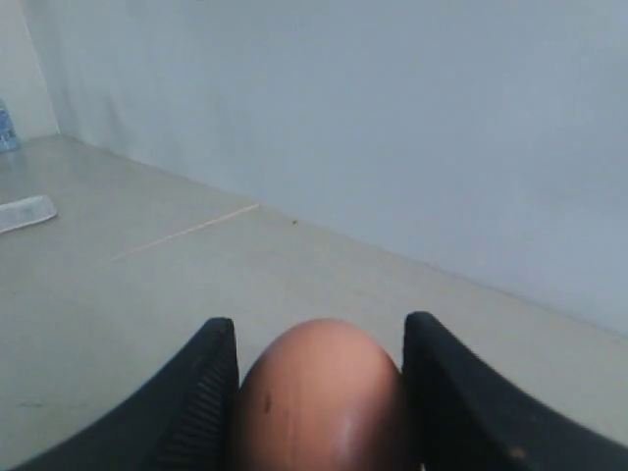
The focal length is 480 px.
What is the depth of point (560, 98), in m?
0.41
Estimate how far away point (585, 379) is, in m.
0.39
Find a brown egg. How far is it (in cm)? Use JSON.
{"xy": [321, 402], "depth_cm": 9.1}
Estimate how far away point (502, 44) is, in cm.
43.4
